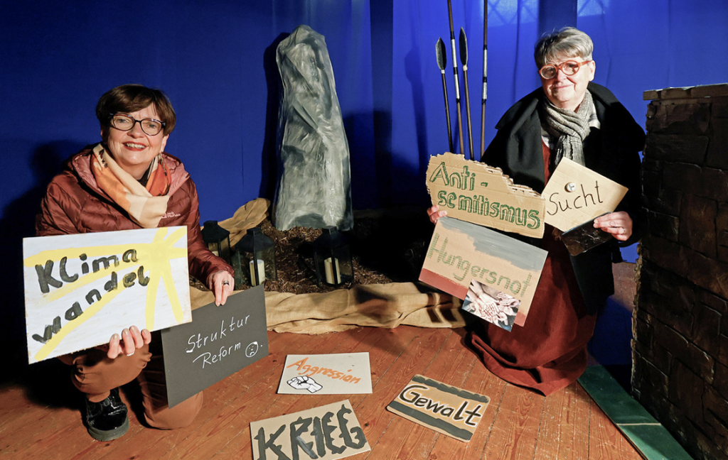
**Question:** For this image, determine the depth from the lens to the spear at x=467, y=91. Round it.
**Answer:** ~218 centimeters

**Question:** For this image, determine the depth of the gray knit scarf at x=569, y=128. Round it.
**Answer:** ~151 centimeters

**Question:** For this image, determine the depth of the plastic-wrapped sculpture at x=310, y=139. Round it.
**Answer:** ~253 centimeters

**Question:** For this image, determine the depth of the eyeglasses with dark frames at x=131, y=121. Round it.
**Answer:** ~137 centimeters

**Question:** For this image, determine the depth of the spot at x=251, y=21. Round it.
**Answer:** ~252 centimeters

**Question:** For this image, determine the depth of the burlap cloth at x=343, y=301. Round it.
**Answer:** ~206 centimeters

